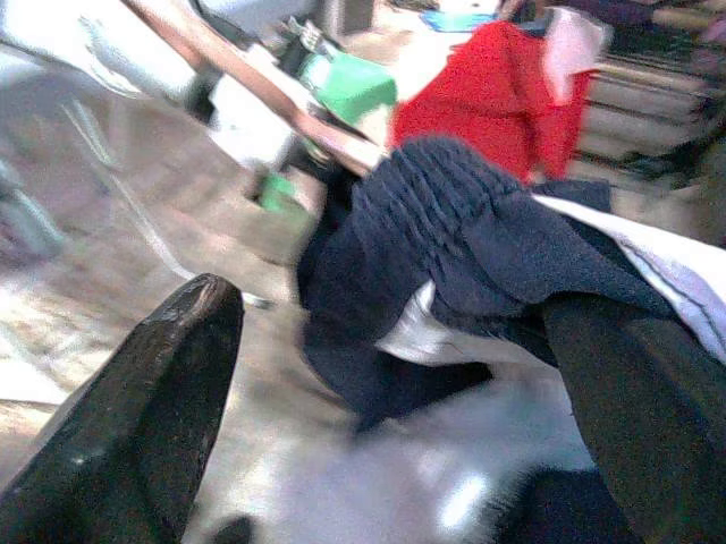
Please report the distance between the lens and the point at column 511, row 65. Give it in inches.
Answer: 20.0
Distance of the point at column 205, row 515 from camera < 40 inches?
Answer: yes
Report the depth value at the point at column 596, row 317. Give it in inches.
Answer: 3.3
